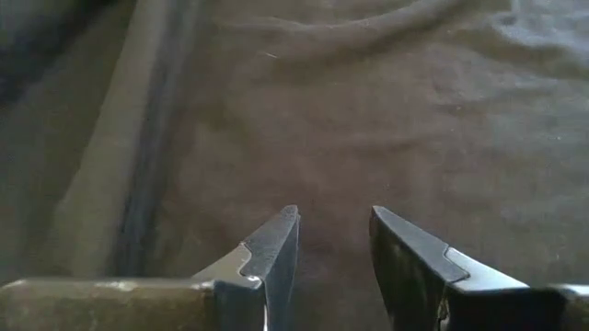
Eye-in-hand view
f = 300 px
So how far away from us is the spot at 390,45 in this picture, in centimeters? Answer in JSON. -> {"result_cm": 16.9}
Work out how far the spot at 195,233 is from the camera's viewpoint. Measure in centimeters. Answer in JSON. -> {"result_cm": 12.8}
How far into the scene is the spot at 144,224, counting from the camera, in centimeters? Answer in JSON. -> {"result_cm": 13.2}
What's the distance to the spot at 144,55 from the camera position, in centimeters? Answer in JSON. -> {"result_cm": 16.2}
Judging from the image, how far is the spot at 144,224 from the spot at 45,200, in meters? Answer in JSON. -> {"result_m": 0.048}
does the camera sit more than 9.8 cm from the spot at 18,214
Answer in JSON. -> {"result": true}
